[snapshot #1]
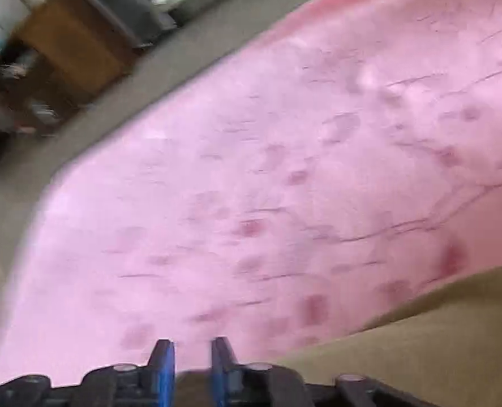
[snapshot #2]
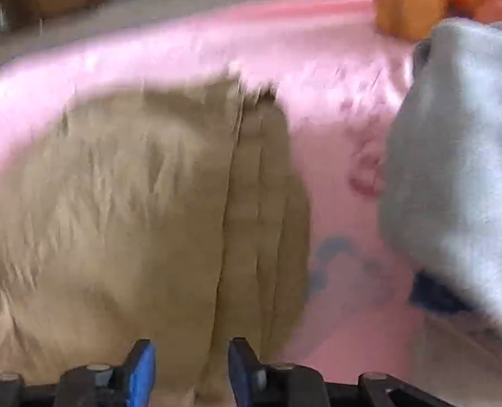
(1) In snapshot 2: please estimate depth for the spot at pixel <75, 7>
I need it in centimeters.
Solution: 196.4 cm
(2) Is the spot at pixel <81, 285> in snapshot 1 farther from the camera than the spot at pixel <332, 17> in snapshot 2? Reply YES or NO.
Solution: NO
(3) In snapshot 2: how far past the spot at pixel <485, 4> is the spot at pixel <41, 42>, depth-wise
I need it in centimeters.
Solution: 146.4 cm
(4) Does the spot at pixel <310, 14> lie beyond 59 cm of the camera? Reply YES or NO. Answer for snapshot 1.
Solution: NO
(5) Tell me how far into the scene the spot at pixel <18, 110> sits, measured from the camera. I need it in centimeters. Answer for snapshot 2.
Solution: 41.7 cm
